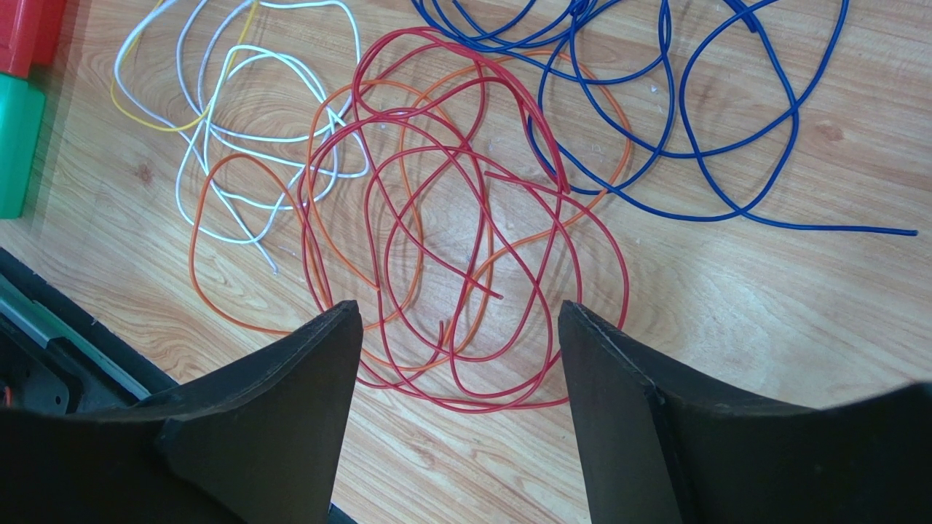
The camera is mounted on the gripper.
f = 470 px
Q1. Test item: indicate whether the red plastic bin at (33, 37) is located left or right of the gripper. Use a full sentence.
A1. For alignment with the red plastic bin at (33, 37), the direction of travel is left.

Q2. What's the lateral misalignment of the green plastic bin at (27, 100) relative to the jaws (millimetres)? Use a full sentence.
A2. The lateral move that lines the hand up with the green plastic bin at (27, 100) is 305 mm left.

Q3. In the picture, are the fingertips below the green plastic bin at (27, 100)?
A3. Yes.

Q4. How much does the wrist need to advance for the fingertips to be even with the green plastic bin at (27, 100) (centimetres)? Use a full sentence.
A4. The approach depth from the fingertips to the green plastic bin at (27, 100) is about 21.3 cm.

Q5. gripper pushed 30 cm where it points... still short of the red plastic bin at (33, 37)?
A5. No.

